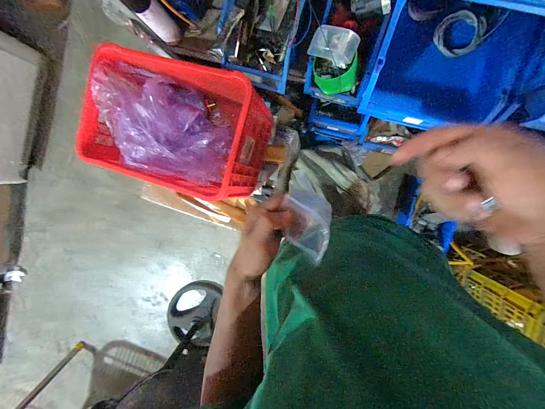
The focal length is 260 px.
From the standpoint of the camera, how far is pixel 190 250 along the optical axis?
58.58 inches

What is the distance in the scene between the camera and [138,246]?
1554mm

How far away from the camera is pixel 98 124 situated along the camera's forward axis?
32.36 inches

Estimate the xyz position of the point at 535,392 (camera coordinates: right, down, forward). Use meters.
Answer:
(0.228, 0.163, 0.223)

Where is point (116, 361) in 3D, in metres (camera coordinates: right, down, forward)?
(-0.984, 0.988, 1.615)

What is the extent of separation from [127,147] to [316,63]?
1.916 ft

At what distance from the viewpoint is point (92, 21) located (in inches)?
57.54

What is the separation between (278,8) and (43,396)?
7.151 feet

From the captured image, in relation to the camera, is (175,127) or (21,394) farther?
(21,394)

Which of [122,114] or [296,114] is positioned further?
[296,114]

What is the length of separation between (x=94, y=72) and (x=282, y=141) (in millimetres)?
643

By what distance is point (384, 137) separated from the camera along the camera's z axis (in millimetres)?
1066

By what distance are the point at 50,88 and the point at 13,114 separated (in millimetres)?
233

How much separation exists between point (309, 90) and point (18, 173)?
167.5 cm

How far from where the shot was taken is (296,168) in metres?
1.099

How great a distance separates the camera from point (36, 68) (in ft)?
4.480

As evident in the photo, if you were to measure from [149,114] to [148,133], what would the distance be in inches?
2.57

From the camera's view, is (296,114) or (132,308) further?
(132,308)

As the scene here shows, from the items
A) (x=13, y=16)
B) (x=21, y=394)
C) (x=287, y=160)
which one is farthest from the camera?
(x=21, y=394)

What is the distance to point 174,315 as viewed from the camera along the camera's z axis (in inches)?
58.85

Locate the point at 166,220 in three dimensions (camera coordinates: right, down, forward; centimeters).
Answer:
(-62.3, 9.2, 150.4)

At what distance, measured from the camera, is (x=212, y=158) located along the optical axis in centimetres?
88.9

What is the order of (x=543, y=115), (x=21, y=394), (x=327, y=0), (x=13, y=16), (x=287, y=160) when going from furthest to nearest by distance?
1. (x=21, y=394)
2. (x=13, y=16)
3. (x=287, y=160)
4. (x=327, y=0)
5. (x=543, y=115)
